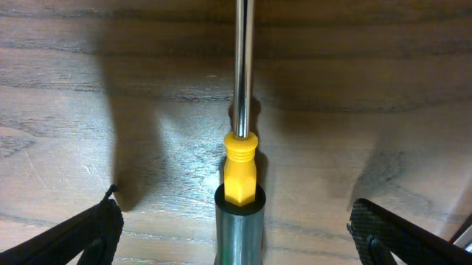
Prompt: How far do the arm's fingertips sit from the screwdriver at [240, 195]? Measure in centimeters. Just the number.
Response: 2.2

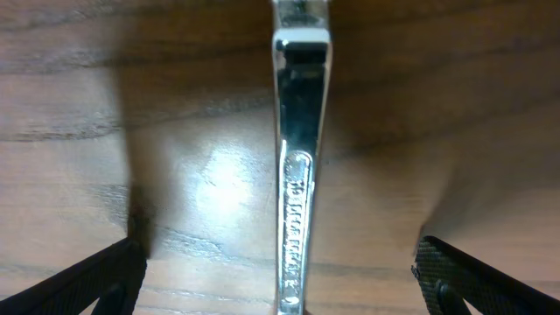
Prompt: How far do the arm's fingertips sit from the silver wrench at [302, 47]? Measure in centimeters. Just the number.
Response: 6.9

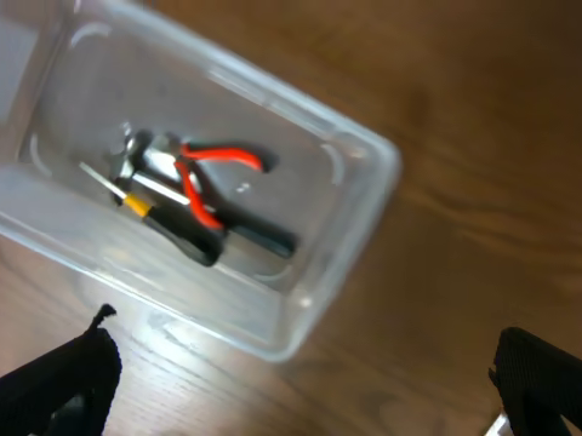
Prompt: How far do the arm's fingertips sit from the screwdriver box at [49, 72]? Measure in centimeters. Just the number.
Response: 39.5

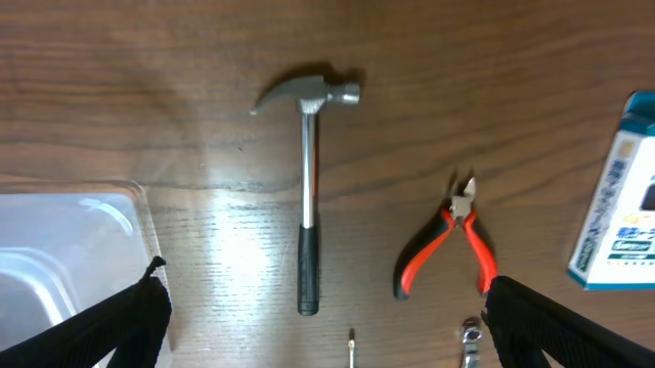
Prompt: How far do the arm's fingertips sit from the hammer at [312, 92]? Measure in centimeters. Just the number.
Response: 13.6

